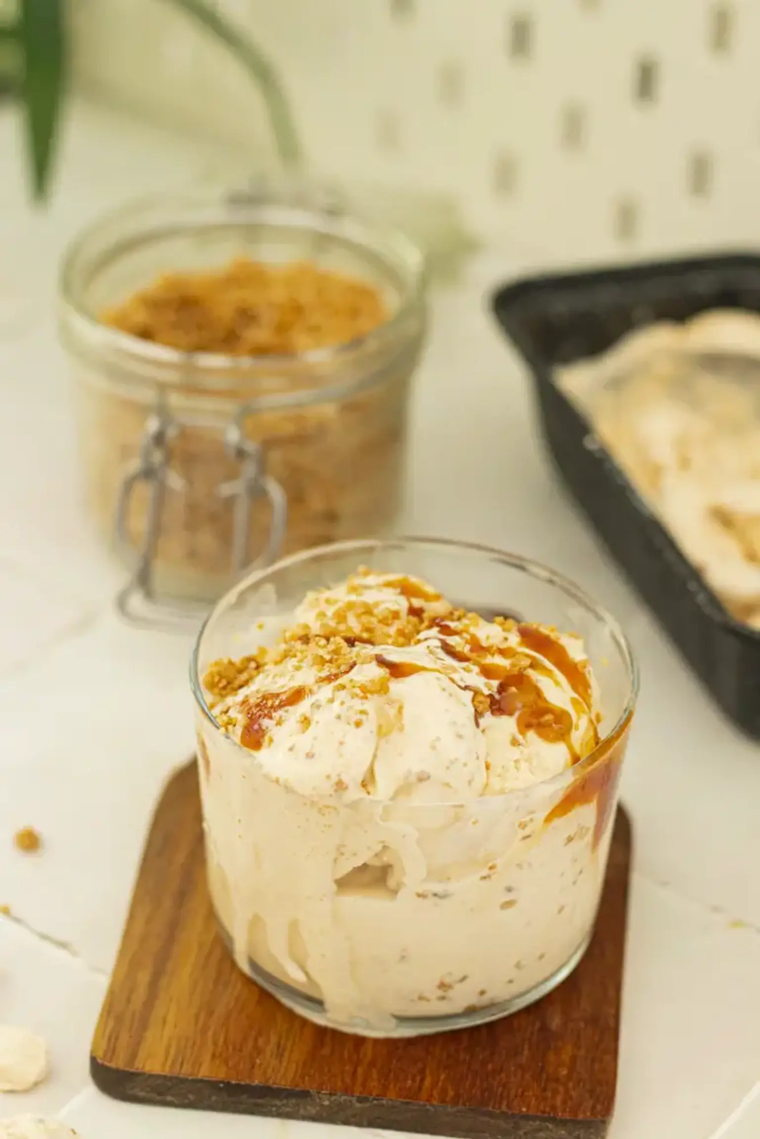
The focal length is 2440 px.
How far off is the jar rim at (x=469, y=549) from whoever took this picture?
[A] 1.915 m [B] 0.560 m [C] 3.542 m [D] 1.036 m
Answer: B
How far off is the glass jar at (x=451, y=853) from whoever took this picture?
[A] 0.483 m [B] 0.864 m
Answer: A
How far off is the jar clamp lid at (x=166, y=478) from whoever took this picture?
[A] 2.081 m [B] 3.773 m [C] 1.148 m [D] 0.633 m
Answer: D
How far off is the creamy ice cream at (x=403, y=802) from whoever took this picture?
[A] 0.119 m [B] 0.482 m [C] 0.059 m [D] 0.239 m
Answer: B
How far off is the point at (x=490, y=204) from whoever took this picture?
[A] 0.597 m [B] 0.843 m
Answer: B
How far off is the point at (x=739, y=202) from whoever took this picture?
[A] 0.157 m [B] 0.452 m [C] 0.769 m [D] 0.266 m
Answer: C
